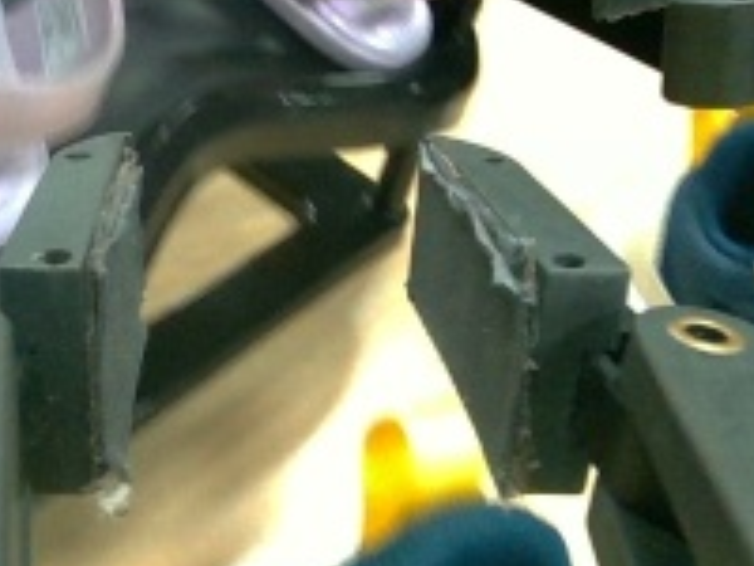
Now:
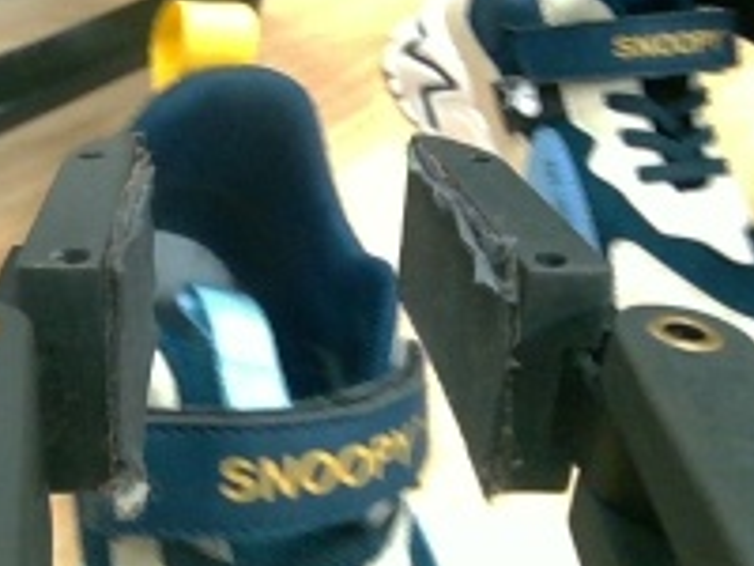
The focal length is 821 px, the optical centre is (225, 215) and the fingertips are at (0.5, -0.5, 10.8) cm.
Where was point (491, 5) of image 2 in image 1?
[695, 267]
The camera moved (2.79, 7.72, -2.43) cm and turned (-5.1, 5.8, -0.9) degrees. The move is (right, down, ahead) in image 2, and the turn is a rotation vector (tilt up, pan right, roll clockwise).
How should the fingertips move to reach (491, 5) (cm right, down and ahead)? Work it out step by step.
In image 1: (695, 267)
Lens distortion: small
Without the rotation = (695, 267) rotated by (5.1, -5.8, 0.9) degrees = (589, 199)
Parallax in y = 199 - 5 = 194 px
Pixels from centre = 199 - 215 = -16 px
Depth = (focal length * move down - pixels from centre * move ahead) / parallax = (821 * 7.72 - (-16) * (-2.43)) / 194 = (6338.12 - 38.88) / 194 = 6299.24 / 194 = 32.5 cm
Right of the camera = (x - centre x) * depth / focal length = (491 - 225) * 32.5 / 821 = 10.5 cm
Down from the camera = (y - centre y) * depth / focal length = (5 - 215) * 32.5 / 821 = -8.3 cm
From the fingertips = (right, down, depth) - fingertips = (10.5, -8.3, 32.5) - (0.5, -0.5, 10.8) = (10.0, -7.8, 21.7) cm
Would the fingertips close on that exact spot? no
